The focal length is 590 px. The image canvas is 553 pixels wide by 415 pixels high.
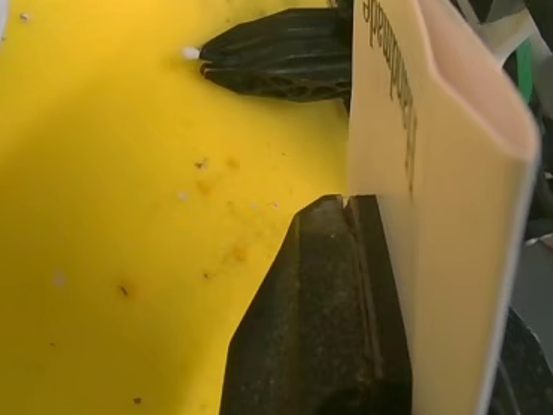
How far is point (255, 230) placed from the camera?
205 mm

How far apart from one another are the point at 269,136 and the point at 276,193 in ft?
0.083

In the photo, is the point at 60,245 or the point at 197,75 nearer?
the point at 60,245

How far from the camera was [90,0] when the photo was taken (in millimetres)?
200

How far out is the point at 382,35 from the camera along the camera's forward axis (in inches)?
3.02

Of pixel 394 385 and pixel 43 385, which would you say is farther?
pixel 43 385

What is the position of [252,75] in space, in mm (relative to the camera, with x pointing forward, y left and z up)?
(218, 9, 49)

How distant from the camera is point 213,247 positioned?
189 millimetres

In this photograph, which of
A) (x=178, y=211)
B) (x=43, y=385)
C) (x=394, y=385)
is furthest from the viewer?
(x=178, y=211)

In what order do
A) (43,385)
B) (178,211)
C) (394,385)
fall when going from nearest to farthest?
(394,385)
(43,385)
(178,211)

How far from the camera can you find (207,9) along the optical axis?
0.243 meters

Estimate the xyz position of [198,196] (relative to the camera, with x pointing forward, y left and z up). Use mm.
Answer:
(195, 25, 4)

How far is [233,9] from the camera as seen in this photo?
10.04 inches

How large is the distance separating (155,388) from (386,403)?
10.8 cm

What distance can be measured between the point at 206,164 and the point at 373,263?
141 millimetres

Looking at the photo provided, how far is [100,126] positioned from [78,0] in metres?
0.049

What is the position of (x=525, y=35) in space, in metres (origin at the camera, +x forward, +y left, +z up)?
(0.212, -0.094, 0.065)

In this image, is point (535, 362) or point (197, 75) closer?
point (535, 362)

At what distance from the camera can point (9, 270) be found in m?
0.144

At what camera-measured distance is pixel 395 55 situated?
7.0cm

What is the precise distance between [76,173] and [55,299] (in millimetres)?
37

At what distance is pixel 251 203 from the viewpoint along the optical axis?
0.210 m
